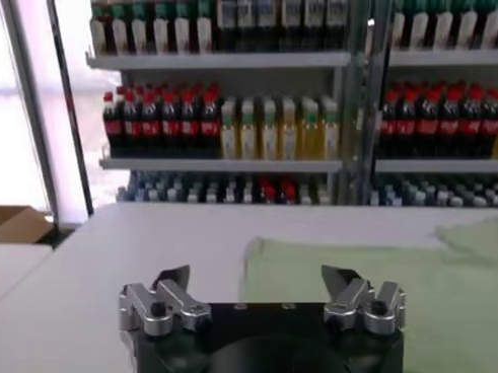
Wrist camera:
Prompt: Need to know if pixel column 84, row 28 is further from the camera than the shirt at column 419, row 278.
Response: Yes.

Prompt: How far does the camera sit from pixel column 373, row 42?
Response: 97.0 cm.

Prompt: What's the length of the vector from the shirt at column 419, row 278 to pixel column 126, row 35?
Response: 111.8 cm.

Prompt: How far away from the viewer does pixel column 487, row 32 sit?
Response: 108.9 cm.

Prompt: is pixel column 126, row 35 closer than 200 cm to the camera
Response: Yes.

